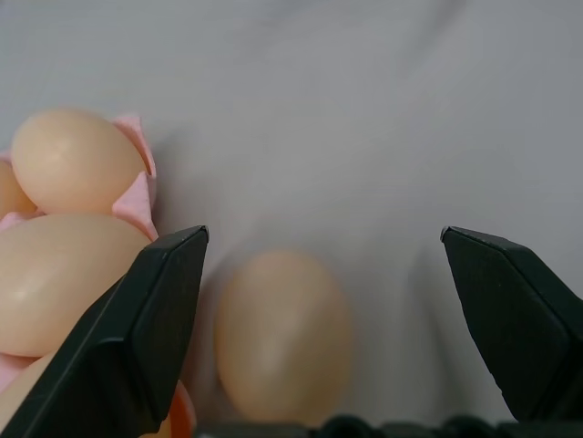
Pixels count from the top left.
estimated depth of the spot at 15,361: 8.8 centimeters
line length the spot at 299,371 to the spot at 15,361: 7.0 centimeters
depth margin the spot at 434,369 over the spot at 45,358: 2.0 centimeters
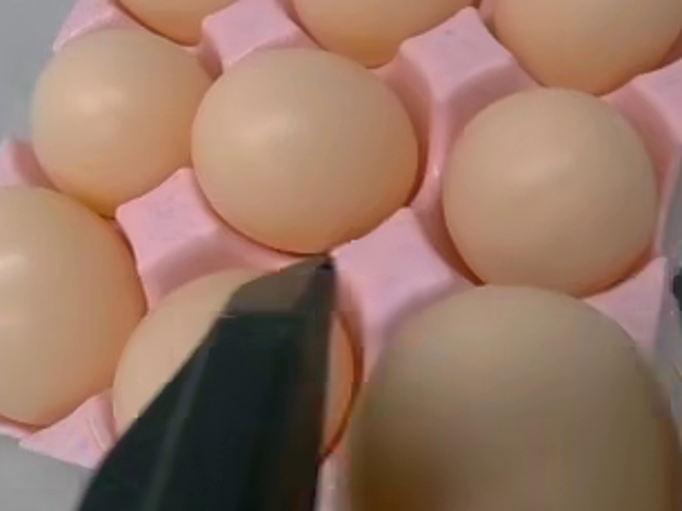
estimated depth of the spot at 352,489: 9.7 centimeters
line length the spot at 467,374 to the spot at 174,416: 3.2 centimeters
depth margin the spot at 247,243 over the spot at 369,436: 6.6 centimeters
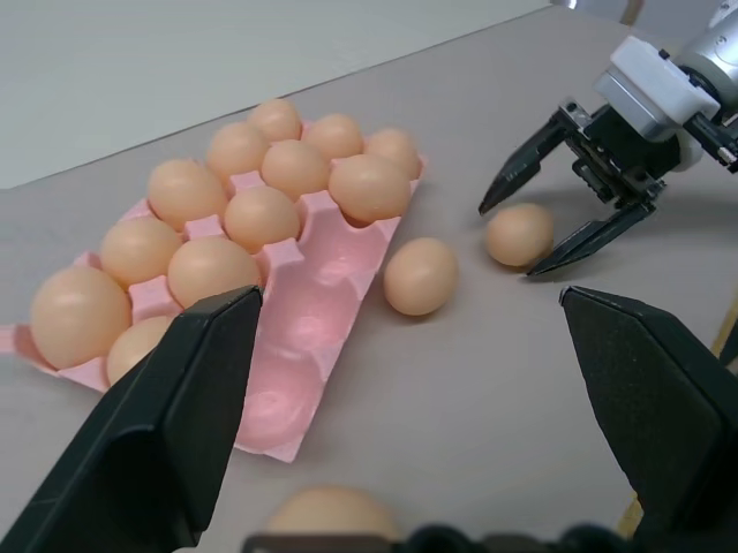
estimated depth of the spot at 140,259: 20.7 centimeters
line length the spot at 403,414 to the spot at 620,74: 20.0 centimeters
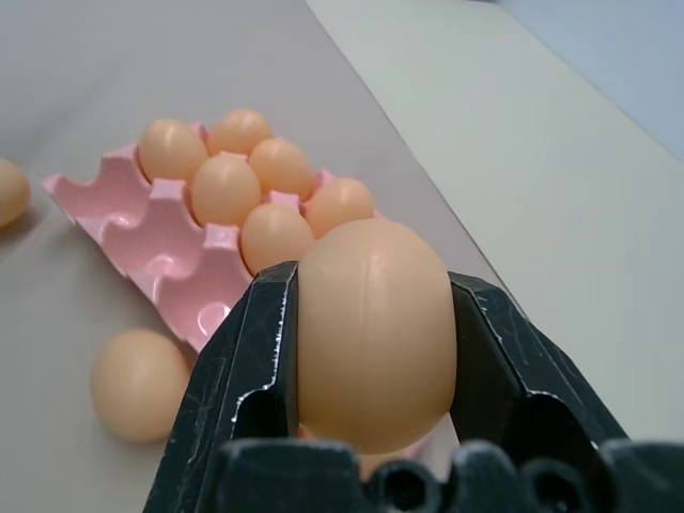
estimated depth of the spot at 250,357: 6.3 centimeters
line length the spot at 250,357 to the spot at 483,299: 4.3 centimeters
